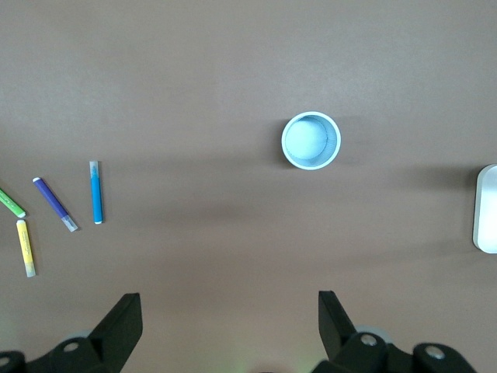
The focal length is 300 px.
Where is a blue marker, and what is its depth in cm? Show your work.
Location: (40, 184)
Edge pixels: (35, 178), (74, 229)
Size in the image = √((74 - 35)² + (229 - 178)²) = 64 px
Real size ≈ 12.9 cm
Depth = focal length · real size / size in the image = 300 · 12.9 / 64 = 60.5 cm
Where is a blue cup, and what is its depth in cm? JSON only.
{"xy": [311, 139], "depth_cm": 55.3}
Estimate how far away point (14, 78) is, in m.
0.576
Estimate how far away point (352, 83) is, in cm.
52.8
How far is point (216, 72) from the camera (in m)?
0.544
